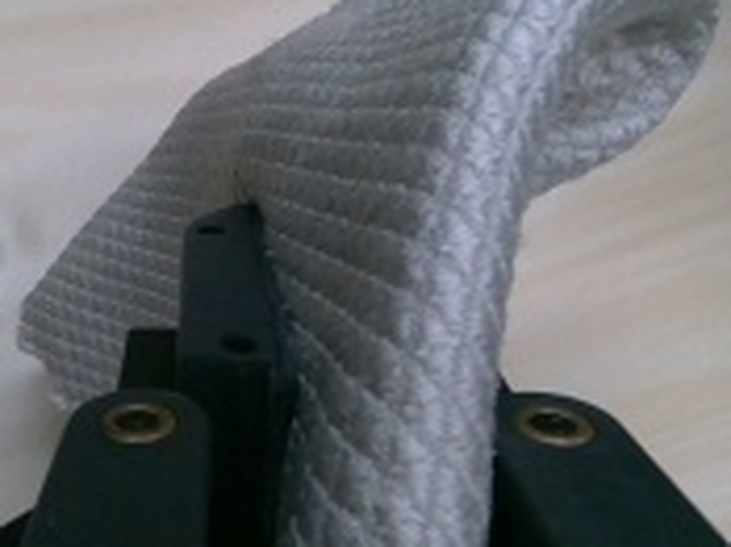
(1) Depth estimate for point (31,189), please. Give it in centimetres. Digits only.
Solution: 19.3
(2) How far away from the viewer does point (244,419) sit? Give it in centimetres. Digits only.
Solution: 7.9
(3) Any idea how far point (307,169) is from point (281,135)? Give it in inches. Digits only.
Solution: 0.6
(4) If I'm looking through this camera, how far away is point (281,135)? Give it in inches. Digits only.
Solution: 4.4
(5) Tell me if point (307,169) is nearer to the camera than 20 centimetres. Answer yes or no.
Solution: Yes
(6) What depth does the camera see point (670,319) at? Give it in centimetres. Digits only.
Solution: 22.7
